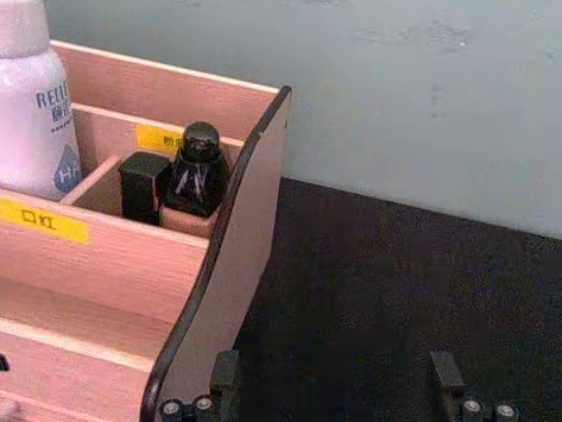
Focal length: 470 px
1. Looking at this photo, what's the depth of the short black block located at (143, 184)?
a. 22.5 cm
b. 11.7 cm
a.
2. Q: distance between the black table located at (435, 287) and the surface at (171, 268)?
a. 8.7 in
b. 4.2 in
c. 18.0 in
a.
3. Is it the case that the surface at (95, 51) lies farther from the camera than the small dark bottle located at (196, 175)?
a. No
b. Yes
b.
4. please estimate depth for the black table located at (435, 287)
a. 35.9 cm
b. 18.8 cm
a.
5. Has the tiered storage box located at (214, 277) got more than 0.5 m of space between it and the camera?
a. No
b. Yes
a.
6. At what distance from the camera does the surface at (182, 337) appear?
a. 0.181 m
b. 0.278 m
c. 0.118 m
a.
